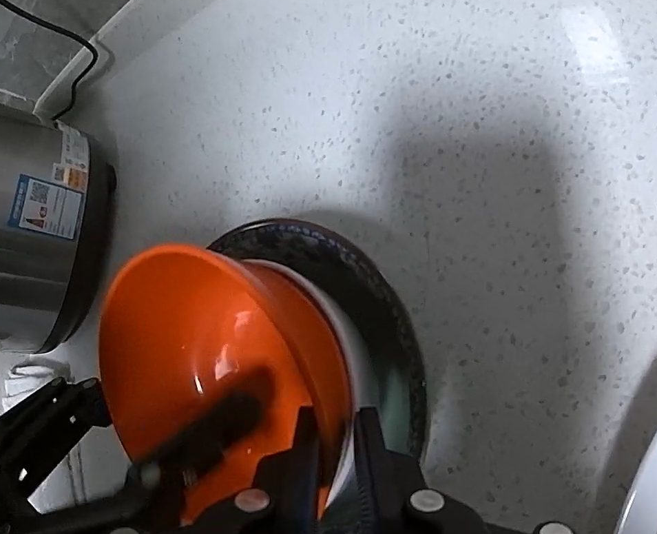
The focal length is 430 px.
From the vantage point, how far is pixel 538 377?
147 millimetres

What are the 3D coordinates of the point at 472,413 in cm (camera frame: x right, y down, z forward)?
(5.9, 5.9, 15.9)

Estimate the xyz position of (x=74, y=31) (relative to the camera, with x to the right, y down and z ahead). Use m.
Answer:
(-0.284, -0.275, 0.361)

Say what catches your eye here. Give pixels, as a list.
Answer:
- dark plate (388, 317)
- orange bowl (222, 373)

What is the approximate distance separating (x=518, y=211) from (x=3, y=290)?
36.8 cm

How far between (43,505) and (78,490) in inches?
4.19

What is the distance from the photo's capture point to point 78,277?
1.072 ft

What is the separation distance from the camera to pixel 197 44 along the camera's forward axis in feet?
1.113

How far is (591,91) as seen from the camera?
0.153 m

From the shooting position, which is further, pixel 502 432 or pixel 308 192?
pixel 308 192

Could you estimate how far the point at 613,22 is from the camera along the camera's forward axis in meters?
0.151

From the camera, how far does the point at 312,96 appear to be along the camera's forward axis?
24.6 cm

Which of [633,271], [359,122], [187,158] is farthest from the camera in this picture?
[187,158]

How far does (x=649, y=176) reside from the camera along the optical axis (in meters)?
0.135

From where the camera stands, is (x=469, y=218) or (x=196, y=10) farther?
(x=196, y=10)

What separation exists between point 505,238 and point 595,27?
0.125 metres

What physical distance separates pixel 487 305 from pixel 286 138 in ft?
0.510

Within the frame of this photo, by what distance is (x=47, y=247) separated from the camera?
29.4cm
